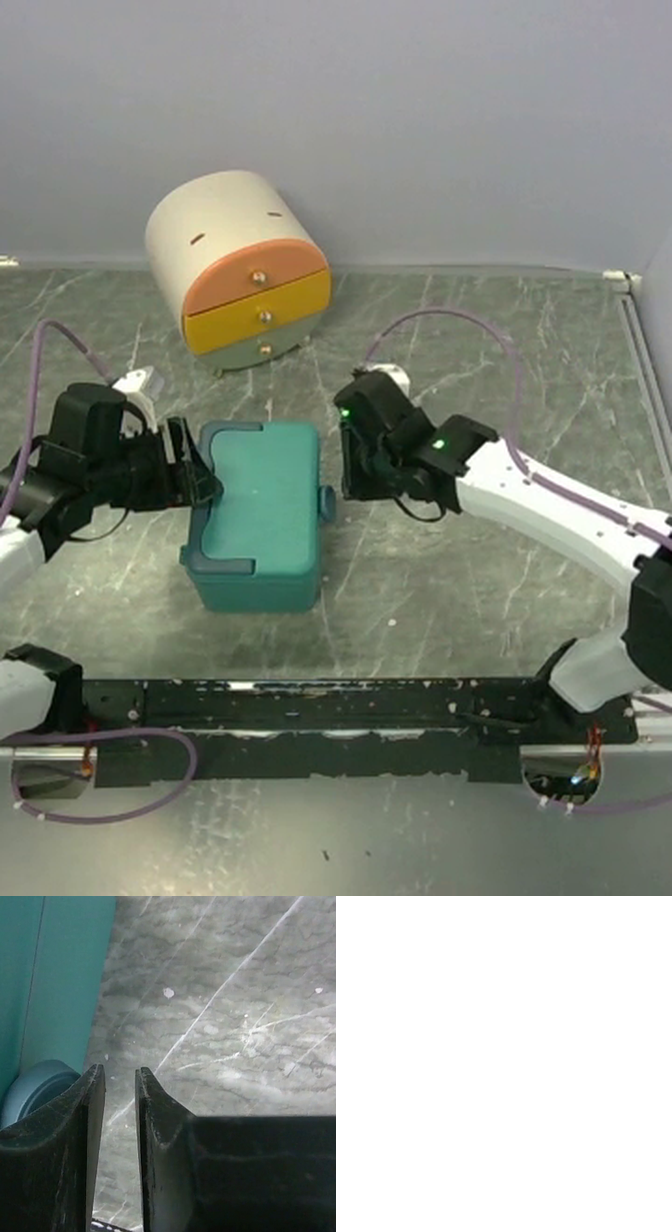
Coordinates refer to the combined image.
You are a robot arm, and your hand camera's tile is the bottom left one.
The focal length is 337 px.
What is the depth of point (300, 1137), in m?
0.033
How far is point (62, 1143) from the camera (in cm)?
6.8
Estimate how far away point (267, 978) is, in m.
0.220
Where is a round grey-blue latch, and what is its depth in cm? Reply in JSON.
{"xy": [37, 1085], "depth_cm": 11.8}
